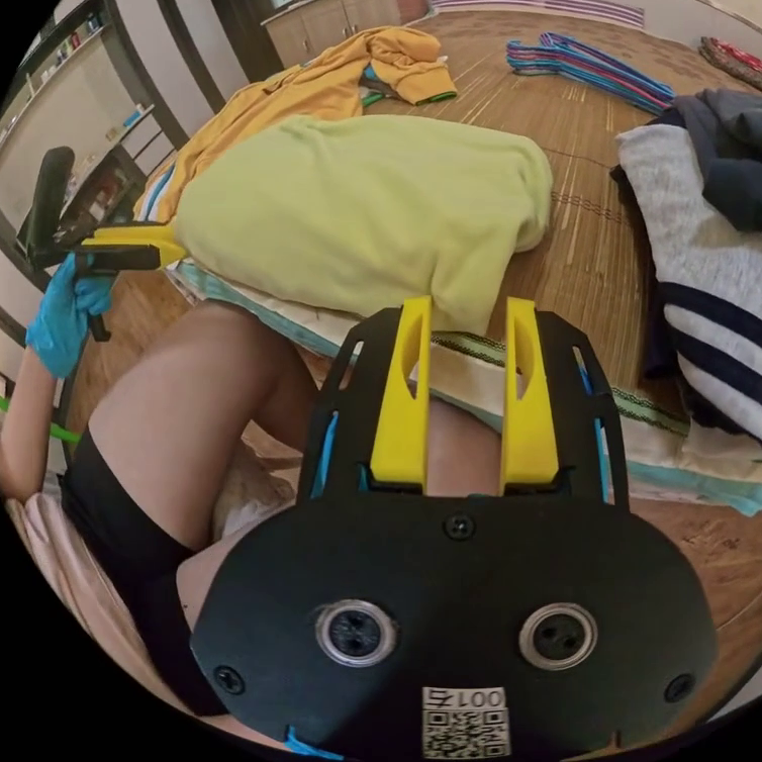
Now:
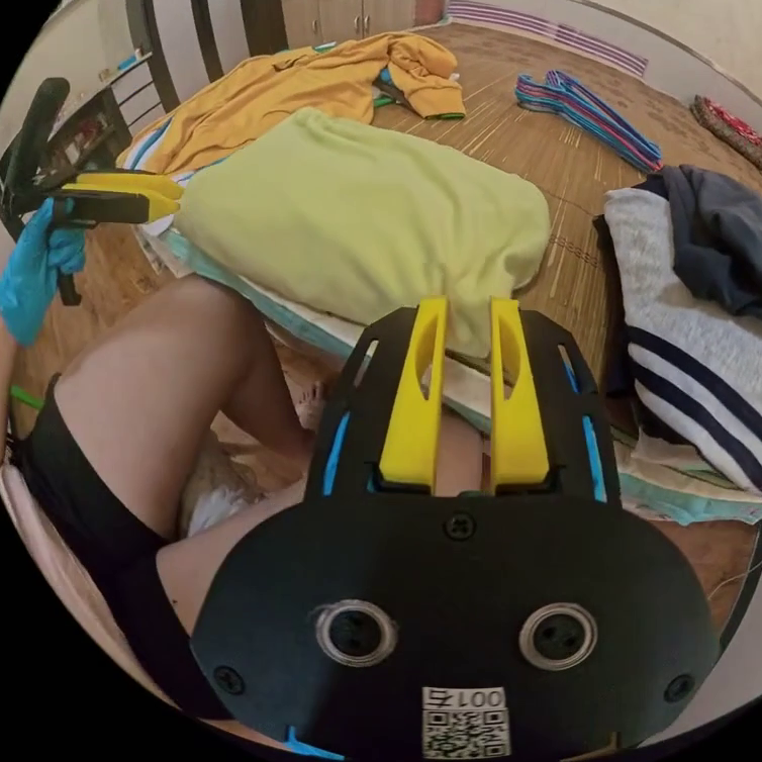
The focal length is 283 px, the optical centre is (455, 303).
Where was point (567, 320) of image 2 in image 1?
[591, 289]
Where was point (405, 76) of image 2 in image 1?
[390, 68]
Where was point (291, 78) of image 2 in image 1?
[279, 97]
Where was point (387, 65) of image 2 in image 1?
[369, 62]
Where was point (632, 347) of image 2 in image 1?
[669, 309]
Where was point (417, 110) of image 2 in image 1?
[407, 99]
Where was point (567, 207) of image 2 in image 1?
[578, 163]
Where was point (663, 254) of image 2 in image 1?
[691, 186]
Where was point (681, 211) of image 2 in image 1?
[701, 131]
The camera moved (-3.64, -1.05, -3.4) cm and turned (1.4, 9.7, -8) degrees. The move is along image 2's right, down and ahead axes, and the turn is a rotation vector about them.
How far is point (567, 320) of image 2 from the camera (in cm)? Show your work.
Same point in image 1: (591, 289)
Lens distortion: too large to triangulate
Estimated depth ≈ 26.3 cm
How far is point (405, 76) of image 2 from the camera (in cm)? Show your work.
Same point in image 1: (390, 68)
Lens distortion: too large to triangulate
Estimated depth ≈ 45.1 cm
